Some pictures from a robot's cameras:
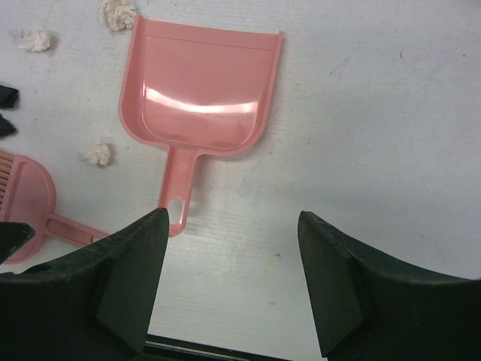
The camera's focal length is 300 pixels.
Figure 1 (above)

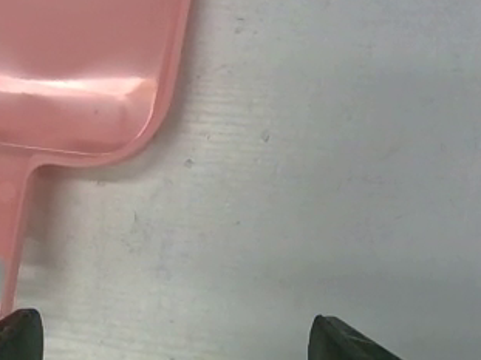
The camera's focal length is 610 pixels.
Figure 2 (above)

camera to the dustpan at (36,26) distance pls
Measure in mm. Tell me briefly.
The depth is 295 millimetres.
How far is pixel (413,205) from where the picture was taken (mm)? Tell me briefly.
289 millimetres.
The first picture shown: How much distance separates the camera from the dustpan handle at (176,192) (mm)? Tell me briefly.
It's roughly 268 millimetres from the lens.
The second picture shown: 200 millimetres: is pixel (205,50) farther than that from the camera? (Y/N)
Y
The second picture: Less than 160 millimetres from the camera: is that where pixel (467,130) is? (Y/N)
N
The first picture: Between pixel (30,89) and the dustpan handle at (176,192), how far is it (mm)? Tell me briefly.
Approximately 204 millimetres.
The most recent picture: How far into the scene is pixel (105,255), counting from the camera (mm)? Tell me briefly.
It's 289 millimetres away.
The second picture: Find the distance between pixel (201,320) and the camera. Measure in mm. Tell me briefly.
Maybe 287 millimetres.
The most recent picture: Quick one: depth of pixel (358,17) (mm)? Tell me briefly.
It's 294 millimetres away.
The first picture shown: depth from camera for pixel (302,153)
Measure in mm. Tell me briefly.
Somewhere near 287 millimetres.
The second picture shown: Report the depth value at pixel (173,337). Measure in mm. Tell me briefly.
Maybe 286 millimetres.
